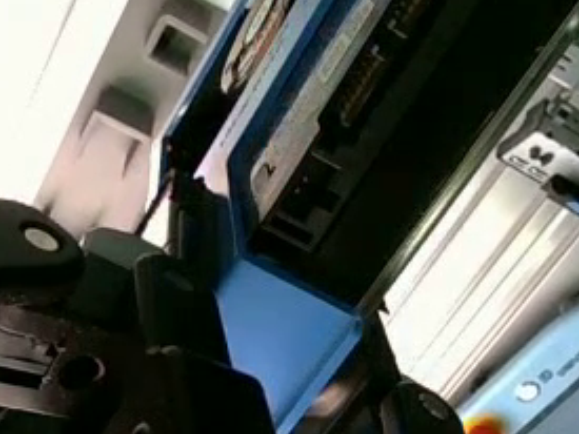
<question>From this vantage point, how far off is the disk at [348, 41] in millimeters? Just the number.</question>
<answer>136</answer>
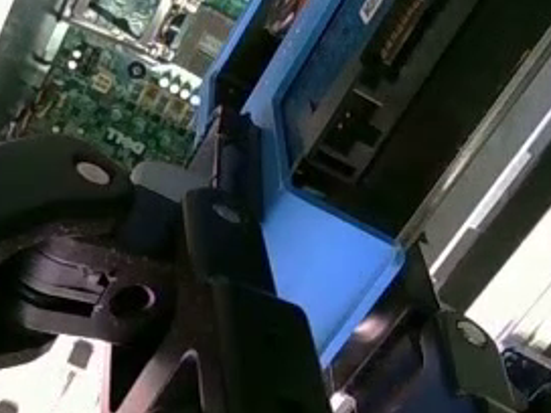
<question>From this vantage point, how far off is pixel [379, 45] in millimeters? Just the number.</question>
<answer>135</answer>
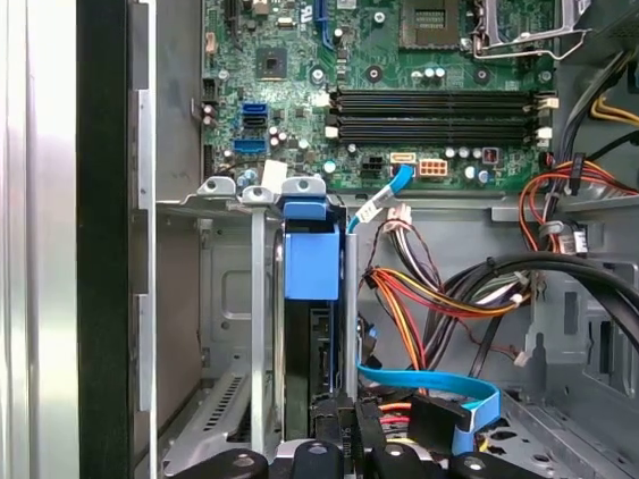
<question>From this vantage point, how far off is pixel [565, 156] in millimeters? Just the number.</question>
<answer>308</answer>
